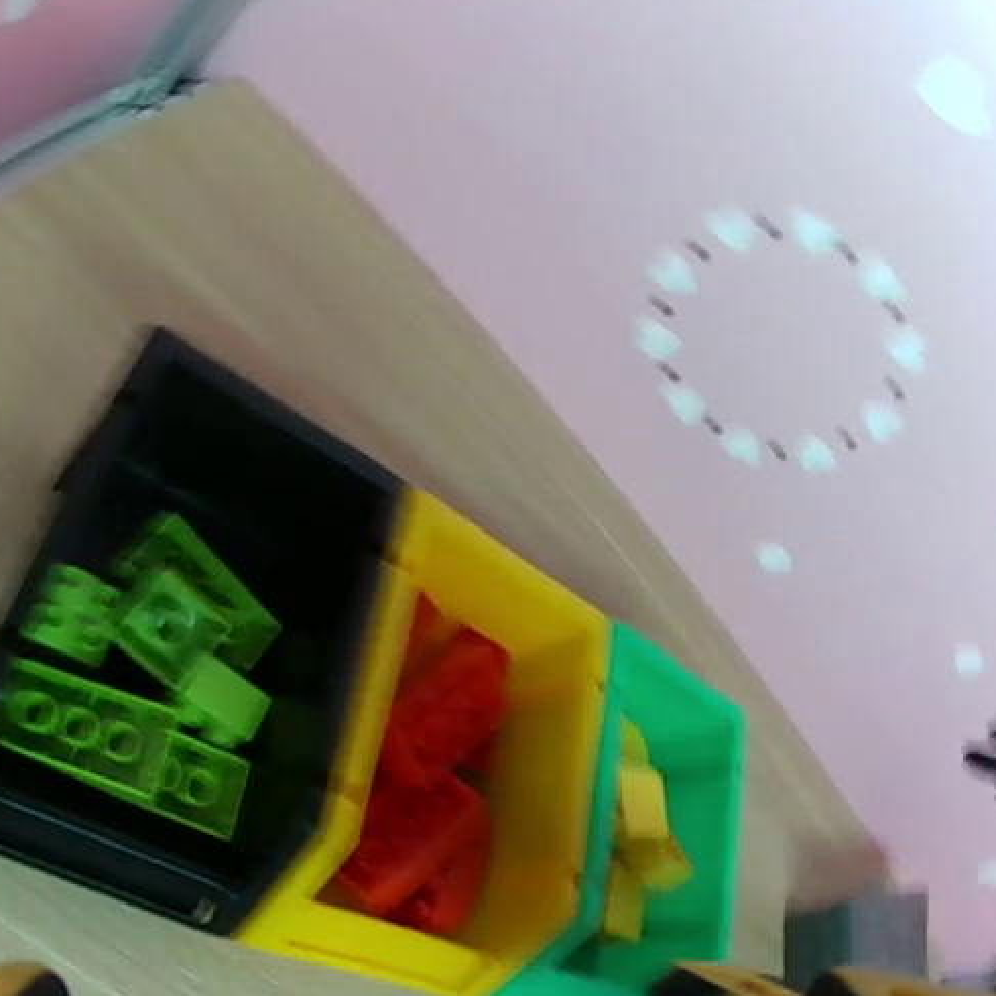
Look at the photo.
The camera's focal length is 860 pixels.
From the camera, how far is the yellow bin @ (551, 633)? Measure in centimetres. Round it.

40 cm or so.

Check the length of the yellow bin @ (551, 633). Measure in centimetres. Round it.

I'd guess 18 cm.

